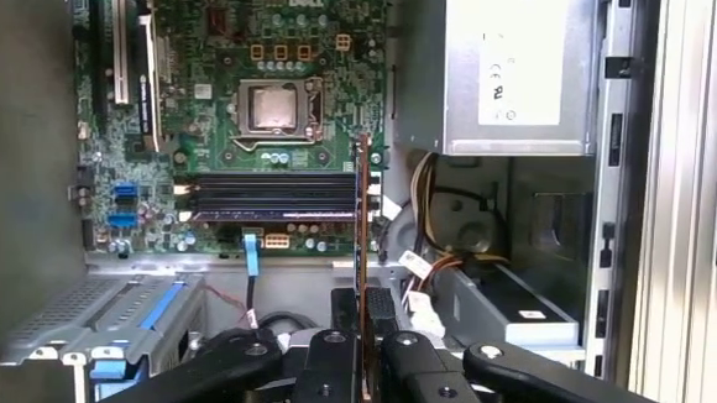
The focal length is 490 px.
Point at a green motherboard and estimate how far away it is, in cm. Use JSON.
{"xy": [265, 57], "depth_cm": 38.5}
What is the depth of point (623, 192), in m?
0.248
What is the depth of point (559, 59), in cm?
25.0
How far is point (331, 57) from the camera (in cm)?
38.7
